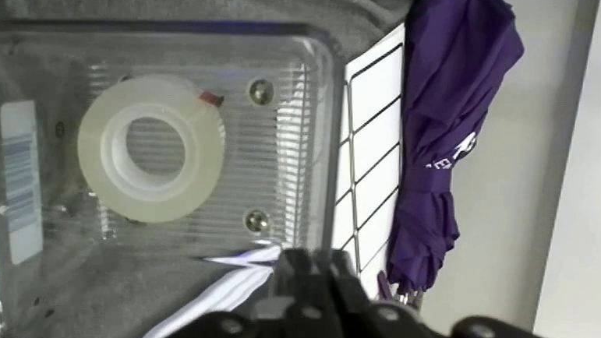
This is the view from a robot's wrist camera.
Prompt: With the gripper opened to 3.9 centimeters, will the tape roll @ column 203, row 170 fit between the fingers? (yes/no)
Response: no

Prompt: The tape roll @ column 203, row 170 — depth?
Response: roughly 23.7 centimeters

